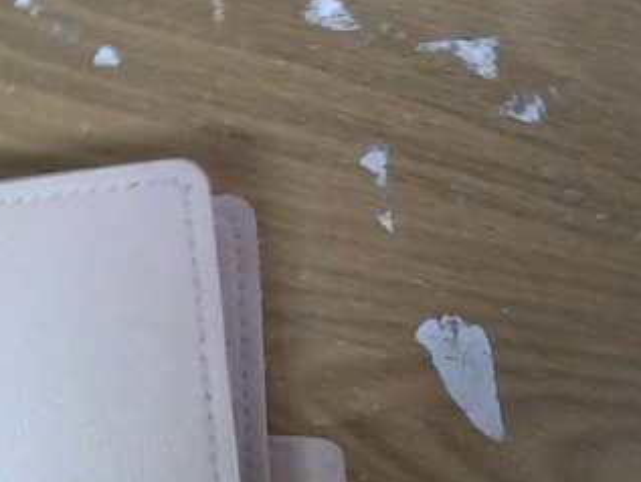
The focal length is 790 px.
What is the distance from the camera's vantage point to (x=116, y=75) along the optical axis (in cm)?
13.7

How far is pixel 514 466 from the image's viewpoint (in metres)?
0.130

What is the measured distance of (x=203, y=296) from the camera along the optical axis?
11.8 cm

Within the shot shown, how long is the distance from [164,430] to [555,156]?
0.248ft

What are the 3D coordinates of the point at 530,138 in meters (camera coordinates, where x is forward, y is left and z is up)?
(0.132, -0.034, 0.016)

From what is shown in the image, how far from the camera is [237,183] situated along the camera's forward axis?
13.5cm

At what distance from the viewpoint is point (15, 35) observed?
0.139 metres

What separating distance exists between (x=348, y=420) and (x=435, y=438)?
15 mm

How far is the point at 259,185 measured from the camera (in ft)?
0.442

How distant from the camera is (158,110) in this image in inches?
5.37

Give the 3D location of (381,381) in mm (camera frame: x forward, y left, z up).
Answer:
(132, -10, -24)

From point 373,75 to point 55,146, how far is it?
56mm

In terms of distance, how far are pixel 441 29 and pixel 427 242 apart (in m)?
0.035

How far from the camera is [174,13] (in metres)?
0.137

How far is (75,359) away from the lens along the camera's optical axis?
11.9 centimetres

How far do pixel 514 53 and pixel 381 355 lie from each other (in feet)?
0.176

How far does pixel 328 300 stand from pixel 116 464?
1.71 inches

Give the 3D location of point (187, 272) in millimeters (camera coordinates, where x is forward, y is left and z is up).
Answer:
(118, 20, -5)
